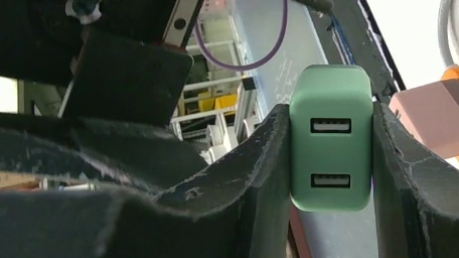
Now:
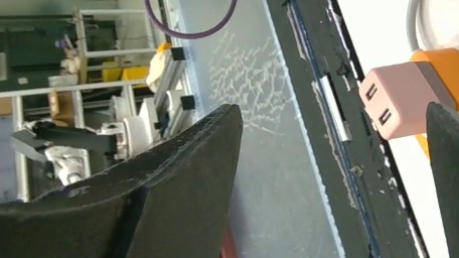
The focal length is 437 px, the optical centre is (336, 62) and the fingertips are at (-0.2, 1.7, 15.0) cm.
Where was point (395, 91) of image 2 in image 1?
[418, 115]
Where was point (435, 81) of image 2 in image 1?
out of view
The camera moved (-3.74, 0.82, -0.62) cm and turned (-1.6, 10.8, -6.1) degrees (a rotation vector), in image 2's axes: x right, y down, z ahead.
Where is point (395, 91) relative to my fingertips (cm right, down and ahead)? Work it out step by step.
In image 1: (418, 115)
Lens distortion: small
Without the rotation = (418, 115) rotated by (1.6, -10.8, 6.1) degrees = (329, 106)
Disparity in x = 329 − 395 = -66 px
Pixels from centre = 329 − 336 = -7 px
Depth = (focal length × move right − pixels from centre × move ahead) / disparity = (437 × (-3.74) − (-7) × (-0.62)) / (-66) = (-1634.38 − 4.34) / (-66) = -1638.72 / (-66) = 24.8 cm
Right of the camera = (x − centre x) × depth / focal length = (395 − 336) × 24.8 / 437 = 3.3 cm
Down from the camera = (y − centre y) × depth / focal length = (91 − 62) × 24.8 / 437 = 1.6 cm
Offset = (right, down, depth) − fingertips = (3.3, 1.6, 24.8) − (-0.2, 1.7, 15.0) = (3.5, -0.1, 9.8) cm
Would closing now pinch that exact spot? no
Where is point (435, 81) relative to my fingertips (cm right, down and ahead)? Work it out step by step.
In image 1: out of view, so can't triangulate
Estimated depth ≈ 27.0 cm
Right of the camera = (x − centre x) × depth / focal length = (435 − 336) × 27.0 / 437 = 6.1 cm
Down from the camera = (y − centre y) × depth / focal length = (81 − 62) × 27.0 / 437 = 1.2 cm
Offset = (right, down, depth) − fingertips = (6.1, 1.2, 27.0) − (-0.2, 1.7, 15.0) = (6.3, -0.5, 12.0) cm
Would closing now pinch that exact spot? no
